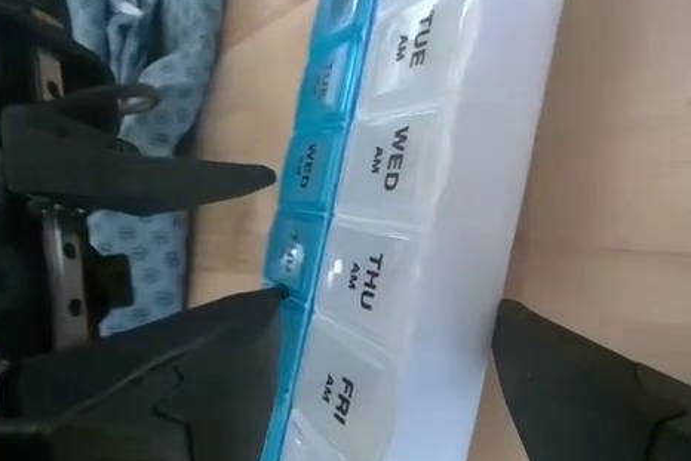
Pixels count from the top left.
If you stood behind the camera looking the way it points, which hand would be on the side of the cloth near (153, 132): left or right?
left

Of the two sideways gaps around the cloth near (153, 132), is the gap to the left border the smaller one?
yes

